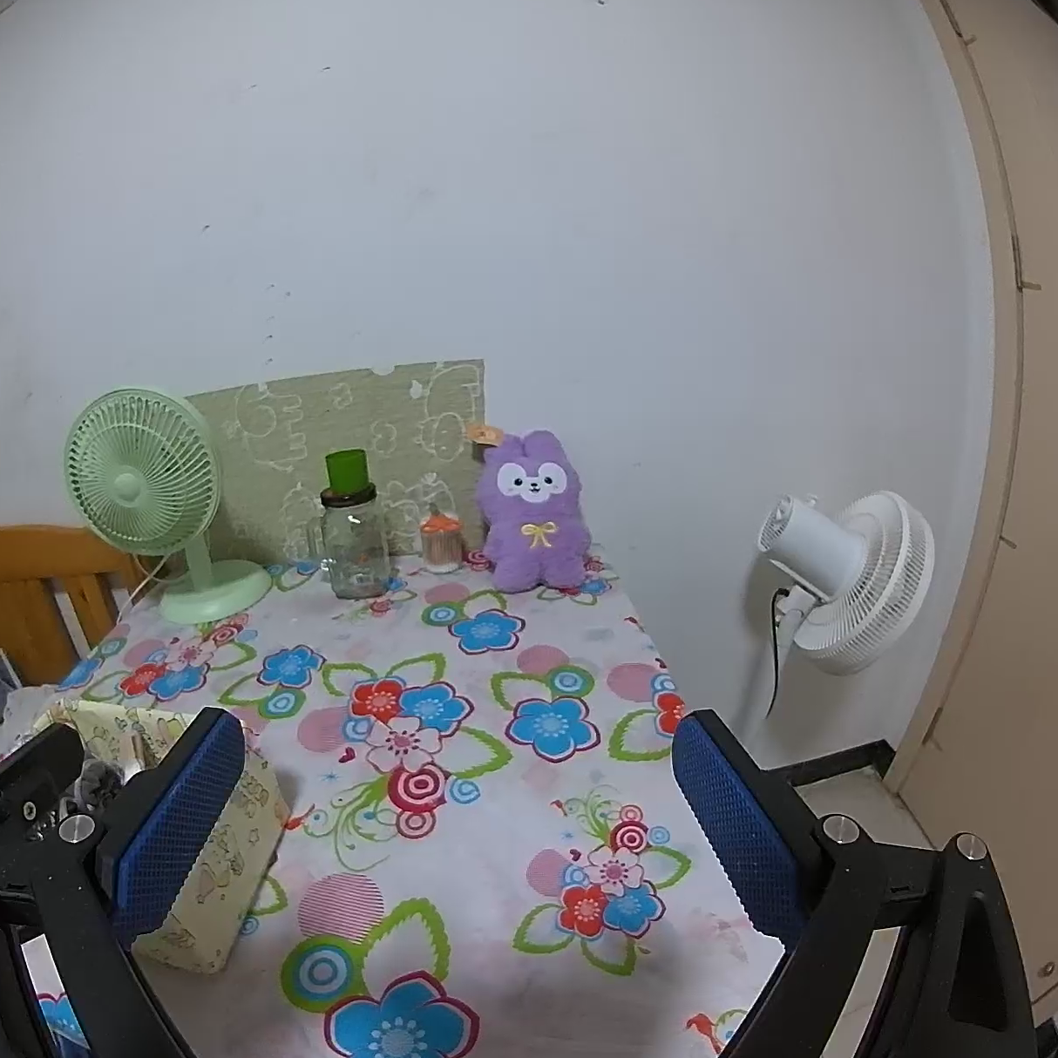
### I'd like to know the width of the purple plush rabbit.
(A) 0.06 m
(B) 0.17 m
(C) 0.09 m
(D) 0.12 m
D

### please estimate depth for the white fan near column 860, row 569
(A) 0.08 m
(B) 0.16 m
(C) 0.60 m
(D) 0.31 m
C

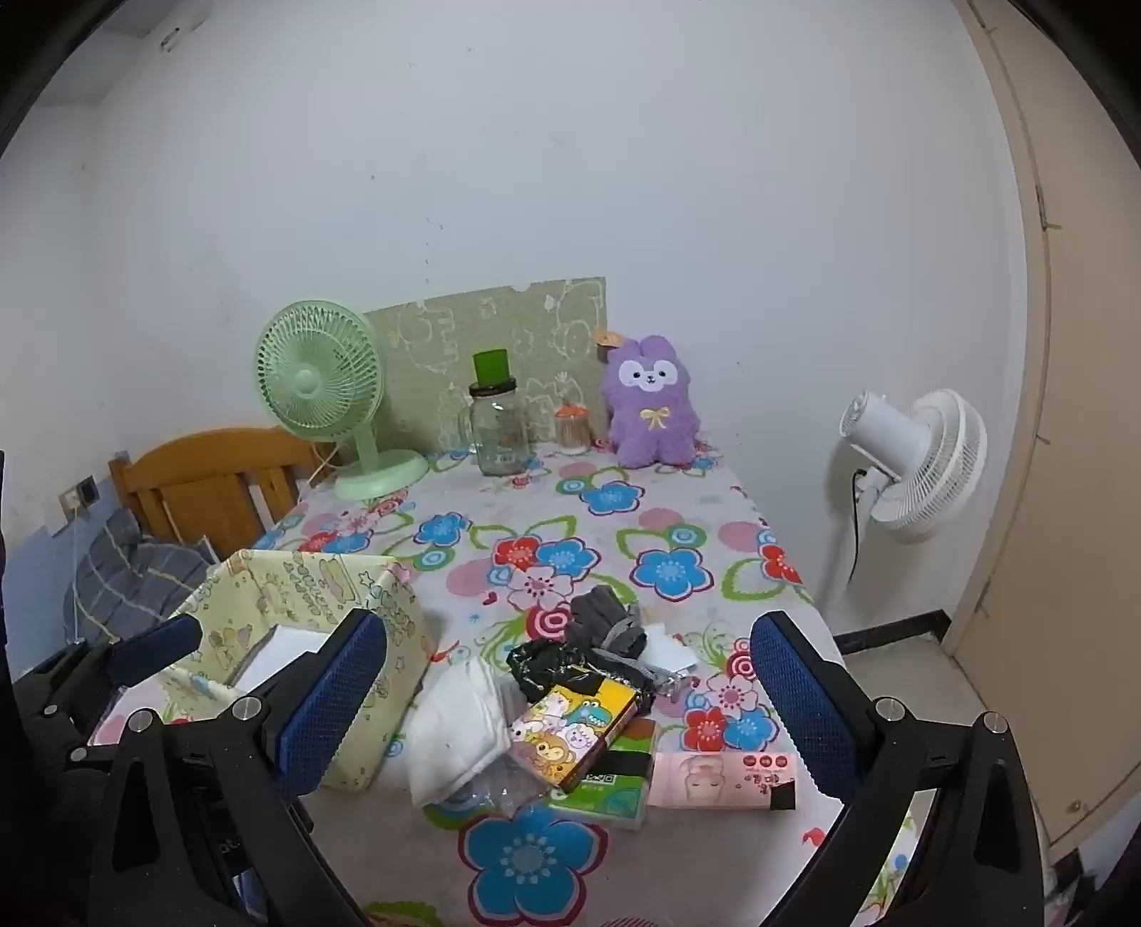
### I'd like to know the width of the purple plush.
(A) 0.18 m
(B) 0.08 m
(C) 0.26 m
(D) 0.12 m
D

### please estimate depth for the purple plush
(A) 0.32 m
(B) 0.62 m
B

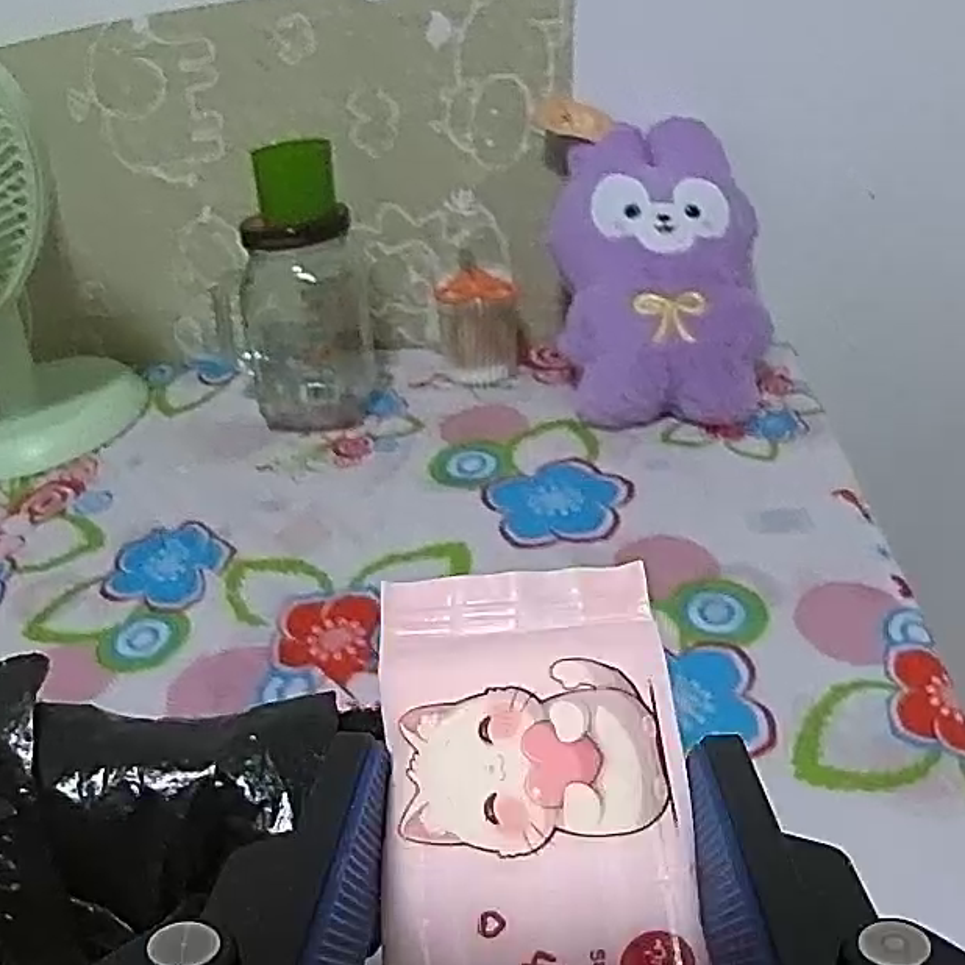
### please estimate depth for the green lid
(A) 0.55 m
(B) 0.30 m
A

